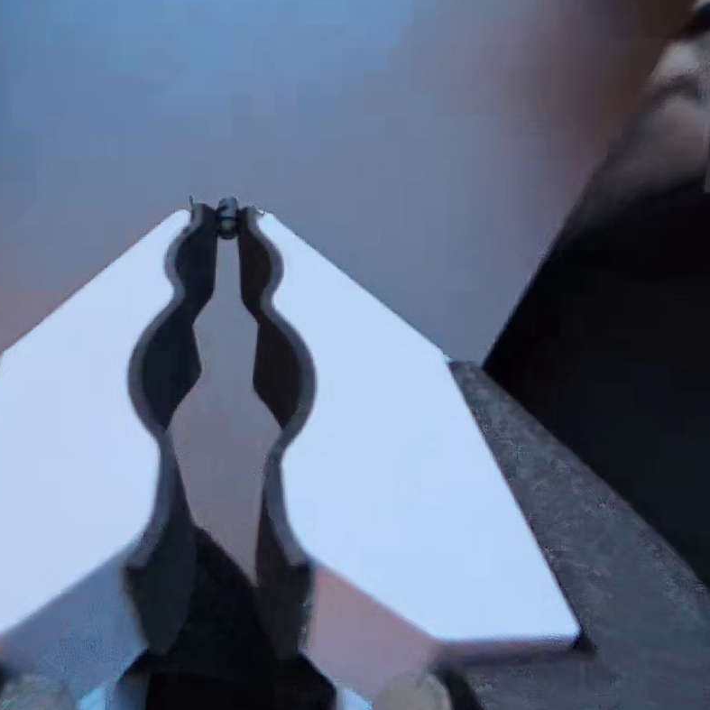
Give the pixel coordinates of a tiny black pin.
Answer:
(225, 208)

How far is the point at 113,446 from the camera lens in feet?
0.26

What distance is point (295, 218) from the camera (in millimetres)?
207

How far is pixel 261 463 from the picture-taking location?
0.21m

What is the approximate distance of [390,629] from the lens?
0.227 ft

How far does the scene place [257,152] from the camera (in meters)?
0.20

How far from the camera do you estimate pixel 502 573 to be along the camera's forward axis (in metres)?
0.07
